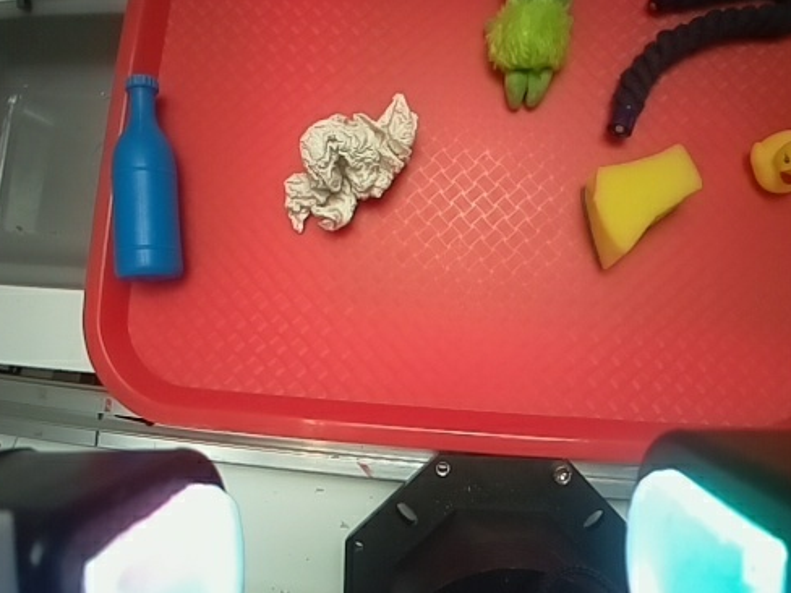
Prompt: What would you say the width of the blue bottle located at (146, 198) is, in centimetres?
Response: 3.2 cm

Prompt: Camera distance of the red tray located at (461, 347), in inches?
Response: Depth: 11.2 in.

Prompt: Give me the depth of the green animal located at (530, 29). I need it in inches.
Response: Somewhere near 10.7 in.

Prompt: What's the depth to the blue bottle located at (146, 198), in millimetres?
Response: It's roughly 273 mm from the lens.

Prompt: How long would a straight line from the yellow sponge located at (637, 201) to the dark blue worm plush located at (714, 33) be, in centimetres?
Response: Best guess: 11.5 cm.

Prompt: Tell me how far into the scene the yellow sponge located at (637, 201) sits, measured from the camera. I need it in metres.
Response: Roughly 0.262 m.

